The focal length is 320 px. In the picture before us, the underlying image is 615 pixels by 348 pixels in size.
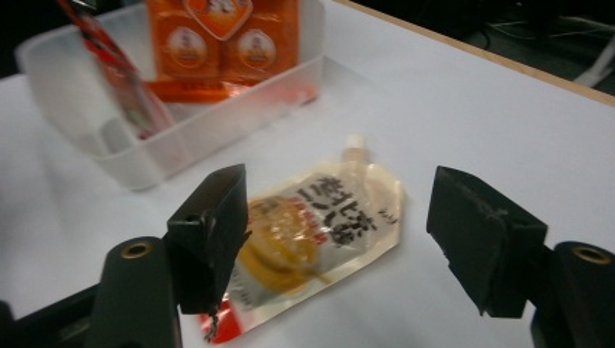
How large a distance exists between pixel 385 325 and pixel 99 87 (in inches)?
13.11

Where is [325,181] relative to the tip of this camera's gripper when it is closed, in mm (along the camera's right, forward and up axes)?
(6, 133, 3)

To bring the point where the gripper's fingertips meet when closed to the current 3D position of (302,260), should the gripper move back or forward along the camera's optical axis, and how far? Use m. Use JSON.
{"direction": "forward", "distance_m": 0.086}

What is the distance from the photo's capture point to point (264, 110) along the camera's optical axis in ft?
0.958

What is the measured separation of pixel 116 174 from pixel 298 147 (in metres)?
0.149

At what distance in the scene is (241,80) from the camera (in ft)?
1.070

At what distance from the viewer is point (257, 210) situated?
226mm

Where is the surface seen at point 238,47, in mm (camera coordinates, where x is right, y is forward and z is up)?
(-66, 306, 124)

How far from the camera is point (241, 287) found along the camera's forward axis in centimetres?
18.8

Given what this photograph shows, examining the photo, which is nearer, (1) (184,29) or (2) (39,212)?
(2) (39,212)

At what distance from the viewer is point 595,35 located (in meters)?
1.477

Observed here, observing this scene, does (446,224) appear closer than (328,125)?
Yes

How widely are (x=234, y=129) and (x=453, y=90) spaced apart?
0.227 m

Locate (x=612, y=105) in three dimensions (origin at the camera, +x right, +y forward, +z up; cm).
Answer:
(29.2, 29.9, 6.6)

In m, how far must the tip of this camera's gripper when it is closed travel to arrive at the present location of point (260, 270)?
0.103

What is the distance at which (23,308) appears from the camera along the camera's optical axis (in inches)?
8.17

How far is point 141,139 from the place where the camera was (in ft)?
0.803

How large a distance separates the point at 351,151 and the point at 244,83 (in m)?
0.148

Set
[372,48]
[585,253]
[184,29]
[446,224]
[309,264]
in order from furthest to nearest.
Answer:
[372,48] → [184,29] → [309,264] → [446,224] → [585,253]

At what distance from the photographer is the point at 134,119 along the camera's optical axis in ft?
0.803

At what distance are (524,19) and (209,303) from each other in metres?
2.071

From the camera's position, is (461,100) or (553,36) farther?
(553,36)

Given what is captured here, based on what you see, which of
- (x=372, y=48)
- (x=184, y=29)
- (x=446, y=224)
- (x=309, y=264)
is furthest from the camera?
(x=372, y=48)

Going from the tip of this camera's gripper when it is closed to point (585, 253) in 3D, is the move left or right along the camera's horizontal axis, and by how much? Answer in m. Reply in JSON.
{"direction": "right", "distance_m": 0.048}

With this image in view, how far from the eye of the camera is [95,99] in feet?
1.034

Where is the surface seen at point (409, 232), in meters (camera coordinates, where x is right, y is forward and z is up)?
(0.074, 0.223, -0.041)

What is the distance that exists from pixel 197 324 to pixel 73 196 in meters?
0.170
